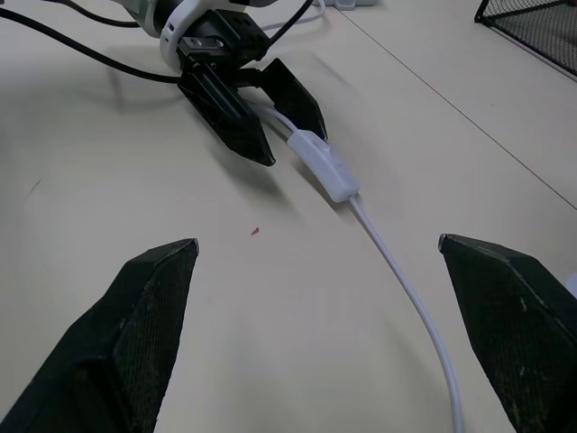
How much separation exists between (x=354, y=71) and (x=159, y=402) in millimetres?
350

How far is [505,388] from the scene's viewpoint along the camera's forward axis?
0.073 metres

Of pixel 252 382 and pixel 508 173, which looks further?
pixel 508 173

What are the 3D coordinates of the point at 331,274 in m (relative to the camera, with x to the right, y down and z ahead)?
(0.029, 0.035, 0.214)

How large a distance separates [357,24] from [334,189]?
0.287 metres

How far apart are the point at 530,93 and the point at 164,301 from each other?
430mm

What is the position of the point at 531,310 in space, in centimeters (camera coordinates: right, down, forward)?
(4.6, 1.8, 6.5)

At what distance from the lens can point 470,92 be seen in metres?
0.354

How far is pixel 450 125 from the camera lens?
31.8 centimetres

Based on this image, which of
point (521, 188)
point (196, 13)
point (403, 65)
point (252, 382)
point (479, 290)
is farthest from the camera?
point (403, 65)

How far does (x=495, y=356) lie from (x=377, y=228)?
166mm

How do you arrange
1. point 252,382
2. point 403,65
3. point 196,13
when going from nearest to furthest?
point 252,382, point 196,13, point 403,65

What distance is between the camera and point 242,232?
8.93 inches

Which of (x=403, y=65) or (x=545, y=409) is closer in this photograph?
(x=545, y=409)

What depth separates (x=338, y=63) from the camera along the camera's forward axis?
360mm

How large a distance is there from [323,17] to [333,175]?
28.5 cm

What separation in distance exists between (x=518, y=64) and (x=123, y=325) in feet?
1.603

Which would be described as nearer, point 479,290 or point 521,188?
point 479,290

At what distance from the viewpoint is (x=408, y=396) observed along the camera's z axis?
6.80 inches

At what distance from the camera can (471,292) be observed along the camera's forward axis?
0.281ft

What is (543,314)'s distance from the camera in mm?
62

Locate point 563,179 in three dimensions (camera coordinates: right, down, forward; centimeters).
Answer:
(23.2, -3.0, 29.1)

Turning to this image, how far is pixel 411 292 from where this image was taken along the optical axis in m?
0.208
